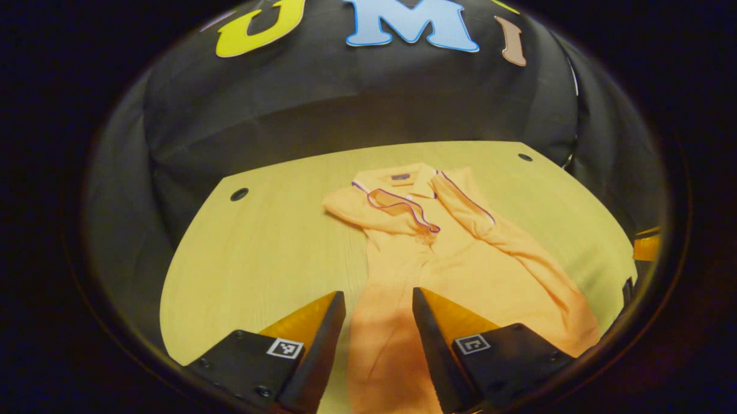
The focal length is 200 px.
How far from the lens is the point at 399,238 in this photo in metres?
0.27

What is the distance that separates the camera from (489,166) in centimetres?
45.8

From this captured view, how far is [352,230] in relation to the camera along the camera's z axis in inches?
11.99

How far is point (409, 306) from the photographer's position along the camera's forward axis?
0.18m

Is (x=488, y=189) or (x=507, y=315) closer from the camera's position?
(x=507, y=315)

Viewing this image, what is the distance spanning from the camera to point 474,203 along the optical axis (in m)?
0.29

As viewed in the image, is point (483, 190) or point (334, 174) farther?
point (334, 174)

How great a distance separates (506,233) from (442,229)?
108mm

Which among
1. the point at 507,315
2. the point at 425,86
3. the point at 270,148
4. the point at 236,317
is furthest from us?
the point at 270,148

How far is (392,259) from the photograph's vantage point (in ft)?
0.78

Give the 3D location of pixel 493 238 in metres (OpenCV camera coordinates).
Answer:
(0.188, 0.053, 0.245)

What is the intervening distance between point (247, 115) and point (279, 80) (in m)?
0.15

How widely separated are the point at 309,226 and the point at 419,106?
1.618 feet

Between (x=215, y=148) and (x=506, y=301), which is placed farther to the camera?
(x=215, y=148)

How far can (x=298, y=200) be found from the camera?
0.39 m

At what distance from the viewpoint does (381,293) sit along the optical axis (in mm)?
198

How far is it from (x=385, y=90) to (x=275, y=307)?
60.3 centimetres

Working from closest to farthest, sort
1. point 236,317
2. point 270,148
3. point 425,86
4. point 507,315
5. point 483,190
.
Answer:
point 507,315
point 236,317
point 483,190
point 425,86
point 270,148

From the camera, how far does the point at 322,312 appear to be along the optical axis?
0.340 ft

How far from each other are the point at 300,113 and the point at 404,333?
23.58 inches

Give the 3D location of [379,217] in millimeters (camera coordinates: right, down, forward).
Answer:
(17, 18, 295)

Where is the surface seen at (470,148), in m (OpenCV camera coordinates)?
(0.336, -0.223, 0.552)

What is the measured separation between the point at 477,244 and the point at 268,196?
1.465 ft
